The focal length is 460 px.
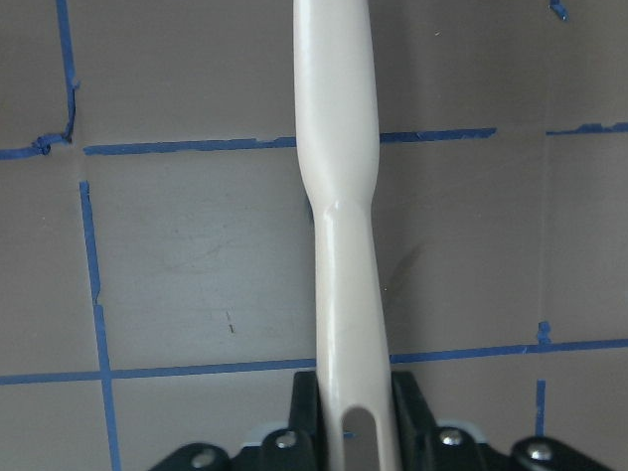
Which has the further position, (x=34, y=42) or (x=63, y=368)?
(x=63, y=368)

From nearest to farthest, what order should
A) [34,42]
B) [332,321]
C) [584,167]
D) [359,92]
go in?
[332,321] → [359,92] → [34,42] → [584,167]

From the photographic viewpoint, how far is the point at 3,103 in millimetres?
453

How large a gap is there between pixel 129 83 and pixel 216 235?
0.171 meters

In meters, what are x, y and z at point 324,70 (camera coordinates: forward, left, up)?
(0.183, -0.004, 0.065)

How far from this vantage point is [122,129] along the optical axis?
461 mm

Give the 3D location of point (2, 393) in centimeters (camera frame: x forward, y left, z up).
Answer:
(49.7, 33.6, -17.1)

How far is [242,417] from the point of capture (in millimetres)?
511

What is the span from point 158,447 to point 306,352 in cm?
19.7

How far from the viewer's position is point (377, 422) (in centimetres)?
13.8

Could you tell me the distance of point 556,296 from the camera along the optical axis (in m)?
0.504

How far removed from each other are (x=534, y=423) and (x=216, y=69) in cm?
52.1

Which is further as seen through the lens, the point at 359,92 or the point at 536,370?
the point at 536,370

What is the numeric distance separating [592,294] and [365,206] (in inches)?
17.74

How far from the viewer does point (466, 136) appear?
1.557 feet

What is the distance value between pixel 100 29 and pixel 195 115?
0.391ft

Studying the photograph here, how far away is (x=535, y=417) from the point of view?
0.525 m

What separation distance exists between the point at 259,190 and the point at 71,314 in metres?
0.239

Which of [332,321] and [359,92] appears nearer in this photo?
[332,321]

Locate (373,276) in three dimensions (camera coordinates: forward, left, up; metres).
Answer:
(0.159, -0.020, -0.014)

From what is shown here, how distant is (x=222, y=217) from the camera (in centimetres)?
47.8

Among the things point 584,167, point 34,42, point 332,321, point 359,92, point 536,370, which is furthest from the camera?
point 536,370

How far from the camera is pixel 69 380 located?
497mm
